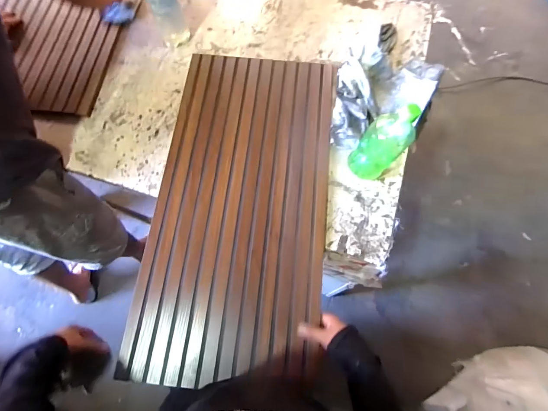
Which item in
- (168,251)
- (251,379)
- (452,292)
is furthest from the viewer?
(452,292)

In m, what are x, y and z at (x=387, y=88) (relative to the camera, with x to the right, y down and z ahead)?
(0.289, -0.296, 0.762)

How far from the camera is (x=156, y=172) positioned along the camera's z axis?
2.291 feet

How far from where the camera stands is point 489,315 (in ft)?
4.65

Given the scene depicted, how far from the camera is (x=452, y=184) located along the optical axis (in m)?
1.64

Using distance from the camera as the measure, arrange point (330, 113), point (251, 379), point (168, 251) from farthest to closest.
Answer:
point (330, 113)
point (168, 251)
point (251, 379)

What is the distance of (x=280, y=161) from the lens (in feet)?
2.28

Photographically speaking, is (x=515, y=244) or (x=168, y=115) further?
(x=515, y=244)

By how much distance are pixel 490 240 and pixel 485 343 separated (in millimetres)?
486

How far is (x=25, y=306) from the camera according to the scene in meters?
1.36

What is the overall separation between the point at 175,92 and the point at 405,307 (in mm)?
1372

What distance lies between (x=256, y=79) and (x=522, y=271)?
1618 millimetres

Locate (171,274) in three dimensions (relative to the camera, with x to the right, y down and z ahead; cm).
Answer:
(-20.7, 13.9, 60.7)

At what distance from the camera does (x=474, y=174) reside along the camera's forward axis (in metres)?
1.60

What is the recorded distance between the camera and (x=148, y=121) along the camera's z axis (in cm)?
74.2

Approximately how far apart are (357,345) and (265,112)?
1.792 feet

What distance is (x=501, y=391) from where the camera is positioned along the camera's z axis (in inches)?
43.33

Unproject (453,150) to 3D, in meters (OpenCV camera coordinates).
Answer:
(0.997, -0.304, 1.668)

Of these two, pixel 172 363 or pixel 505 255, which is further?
pixel 505 255

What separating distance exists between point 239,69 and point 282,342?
653mm

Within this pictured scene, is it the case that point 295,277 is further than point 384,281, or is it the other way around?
point 384,281

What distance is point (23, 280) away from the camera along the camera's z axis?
4.459 ft

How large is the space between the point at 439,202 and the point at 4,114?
1649mm
